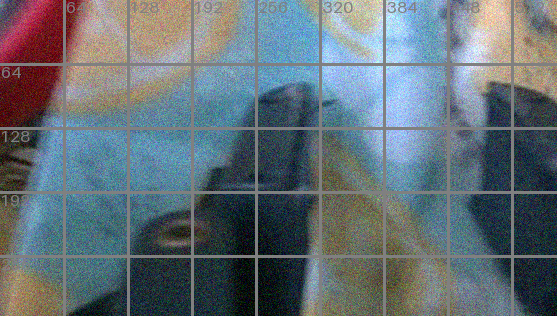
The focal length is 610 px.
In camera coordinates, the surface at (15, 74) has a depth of 9 centimetres.
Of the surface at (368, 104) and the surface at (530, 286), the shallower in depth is the surface at (530, 286).
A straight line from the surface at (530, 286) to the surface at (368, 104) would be 5 centimetres long.
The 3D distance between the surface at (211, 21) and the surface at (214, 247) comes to 5 centimetres.
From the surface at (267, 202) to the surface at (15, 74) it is 5 centimetres.
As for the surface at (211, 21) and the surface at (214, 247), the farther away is the surface at (211, 21).
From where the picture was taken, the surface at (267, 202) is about 7 centimetres away.
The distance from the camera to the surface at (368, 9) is 11 centimetres.
